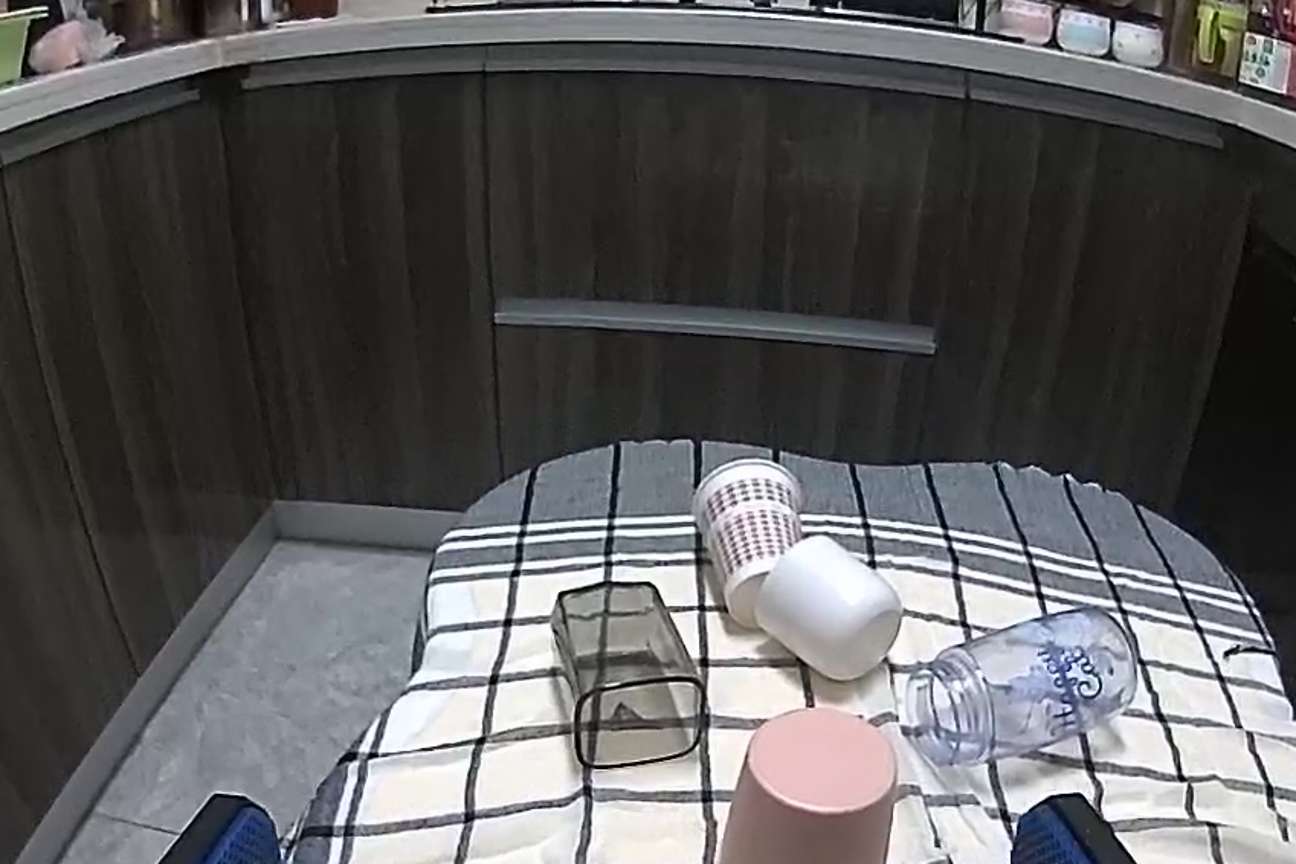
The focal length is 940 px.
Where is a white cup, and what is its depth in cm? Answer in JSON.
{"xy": [829, 605], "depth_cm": 51.6}
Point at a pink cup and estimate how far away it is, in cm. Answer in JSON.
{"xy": [812, 805], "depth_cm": 32.3}
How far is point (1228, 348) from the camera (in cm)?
106.9
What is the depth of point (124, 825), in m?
0.992
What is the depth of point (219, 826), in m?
0.094
